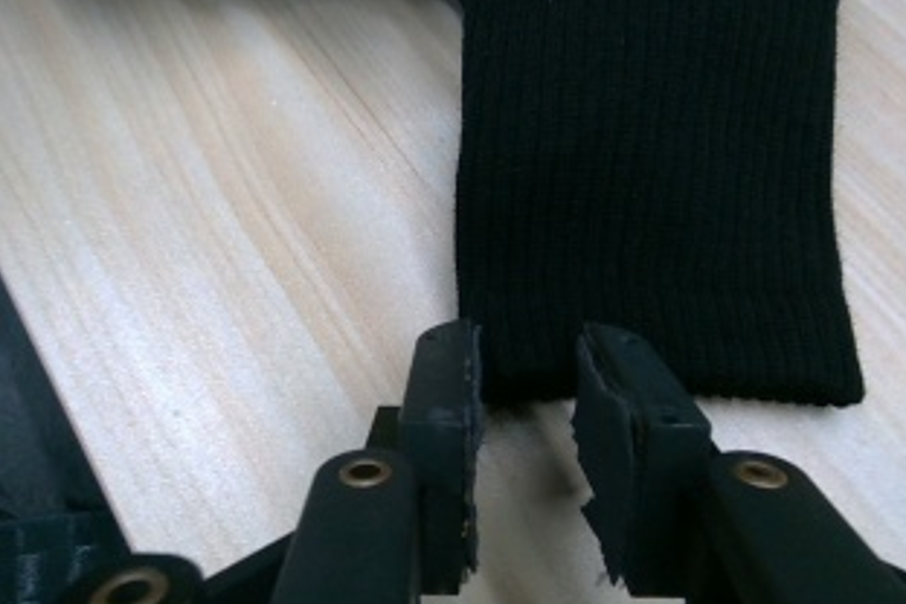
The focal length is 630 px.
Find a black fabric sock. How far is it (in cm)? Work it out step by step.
Pixel: (646, 169)
Opposite edges: (457, 196), (829, 196)
Apparent size = 829 - 457 = 372 px
Actual size ~ 7.7 cm
Distance = focal length * actual size / apparent size = 630 * 7.7 / 372 = 13.0 cm
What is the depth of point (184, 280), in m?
0.123
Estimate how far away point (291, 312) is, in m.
0.121
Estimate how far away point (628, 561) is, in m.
0.073
